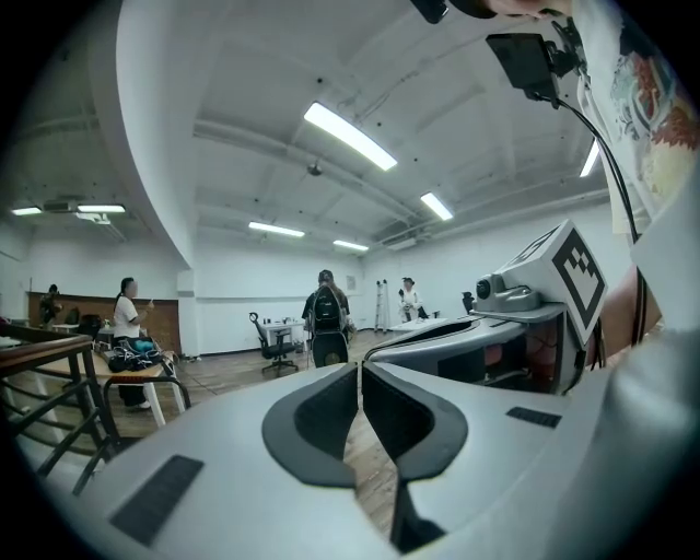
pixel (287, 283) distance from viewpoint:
4.80 m.
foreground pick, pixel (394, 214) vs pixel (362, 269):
Pixel (394, 214).
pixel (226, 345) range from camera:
3.51 m.
